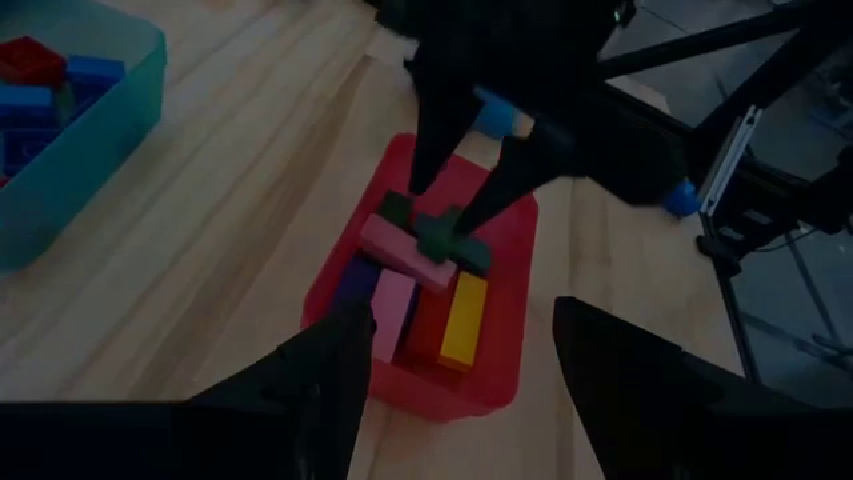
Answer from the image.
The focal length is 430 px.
Does forward motion of 8 cm put the gripper's fingertips on the near side of the point level with the blue block at x=24, y=142? Answer in JSON.
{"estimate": true}
The blue block at x=24, y=142 left of the hand? Answer in JSON.
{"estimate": true}
Would a 40 cm advance of the gripper leave its fingertips short of the spot where they're even with the red block at x=31, y=62? Answer in JSON.
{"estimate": false}
When the red block at x=31, y=62 is moved to the blue block at x=24, y=142, is the motion up or down in the image? Answer in JSON.
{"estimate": "down"}
In the picture, do the jaws of the gripper sit to the left or to the right of the red block at x=31, y=62? Answer in JSON.
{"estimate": "right"}
